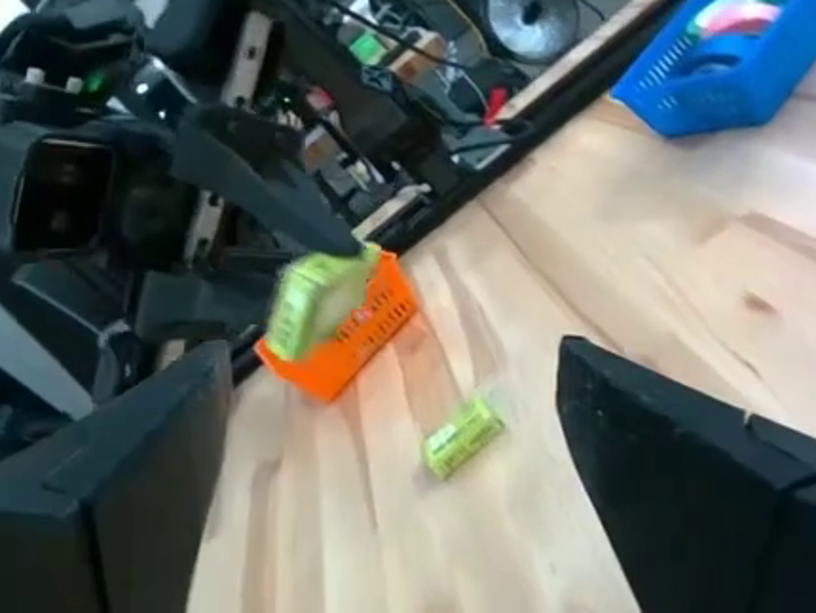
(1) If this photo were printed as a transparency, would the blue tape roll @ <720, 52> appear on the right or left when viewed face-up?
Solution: Right
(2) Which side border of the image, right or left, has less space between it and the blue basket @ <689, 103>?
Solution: Right
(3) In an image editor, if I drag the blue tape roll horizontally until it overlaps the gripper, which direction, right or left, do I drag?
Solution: Left
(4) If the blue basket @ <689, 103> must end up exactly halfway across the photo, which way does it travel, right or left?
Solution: Left
